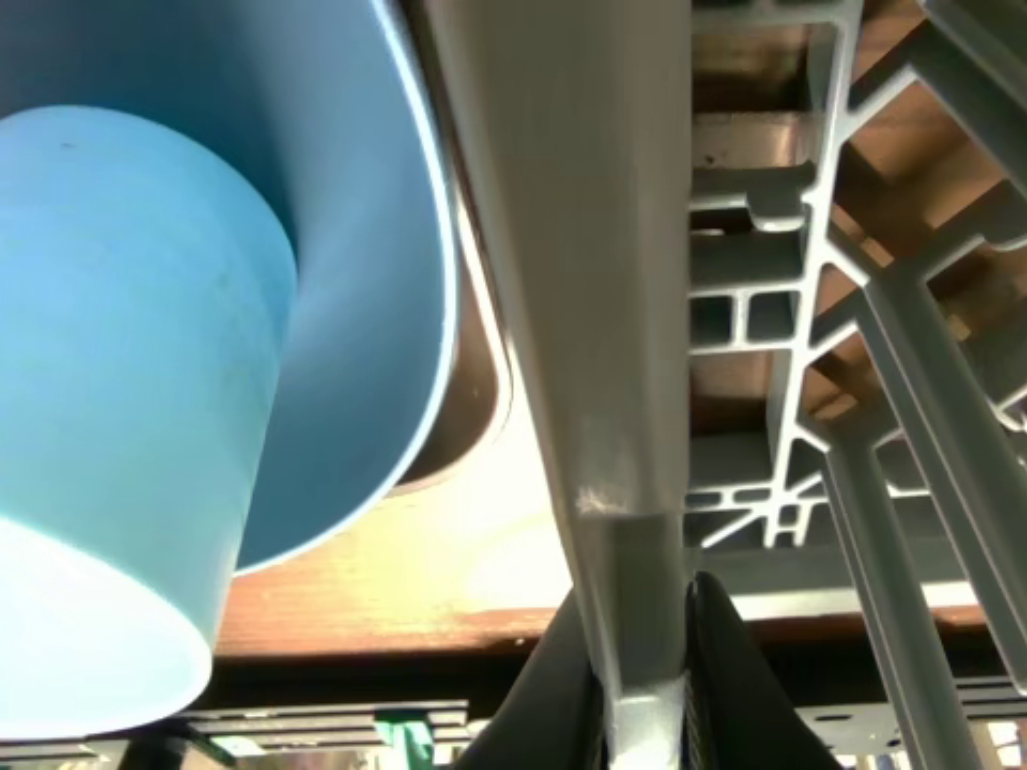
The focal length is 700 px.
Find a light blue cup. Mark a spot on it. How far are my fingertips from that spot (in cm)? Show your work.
Where the fingertips would meet: pixel (616, 636), depth ≈ 9.5 cm
Light blue cup: pixel (118, 268), depth ≈ 10.0 cm
Ahead = object depth - fingertip depth = 10.0 - 9.5 = 0.5 cm
Right of the fingertips ≈ -7.3 cm
Down from the fingertips ≈ -5.1 cm
Total distance = √(ahead² + right² + down²) = √(0.5² + (-7.3)² + (-5.1)²) = 8.9 cm
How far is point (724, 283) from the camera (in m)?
0.140
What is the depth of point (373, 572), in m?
0.241
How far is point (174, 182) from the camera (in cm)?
11.8
